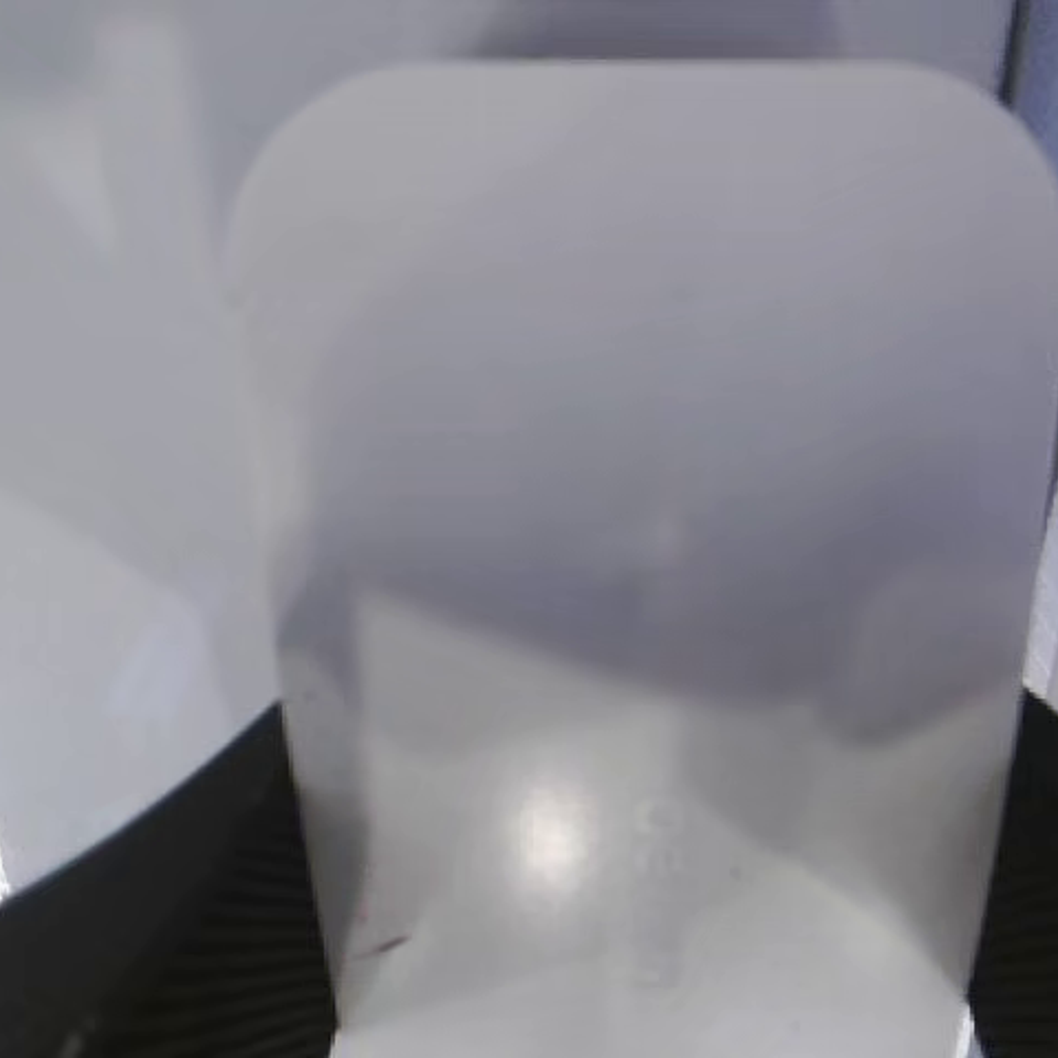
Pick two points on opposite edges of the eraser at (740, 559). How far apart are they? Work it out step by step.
Real size ≈ 6.2 cm
Endpoints: (281, 559), (1037, 559)
Apparent size = 1037 − 281 = 756 px
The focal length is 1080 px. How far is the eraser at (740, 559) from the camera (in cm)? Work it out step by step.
Depth = focal length × real size / apparent size = 1080 × 6.2 / 756 = 8.9 cm
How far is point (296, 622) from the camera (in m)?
0.089
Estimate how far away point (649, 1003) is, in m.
0.102
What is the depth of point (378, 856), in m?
0.097
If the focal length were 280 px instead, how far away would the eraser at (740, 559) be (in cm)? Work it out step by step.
Depth = focal length × real size / apparent size = 280 × 6.2 / 756 = 2.3 cm
